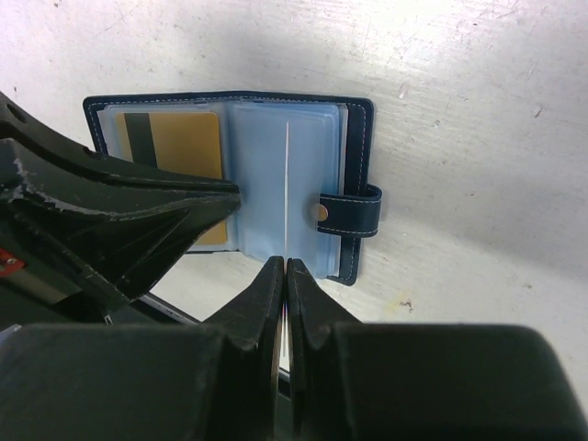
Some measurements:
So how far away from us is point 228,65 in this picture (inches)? 7.7
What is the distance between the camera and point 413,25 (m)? 0.150
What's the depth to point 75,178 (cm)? 13.0
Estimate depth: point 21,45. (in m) 0.268
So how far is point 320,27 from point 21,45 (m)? 0.242
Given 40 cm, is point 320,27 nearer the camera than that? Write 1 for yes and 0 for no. 1
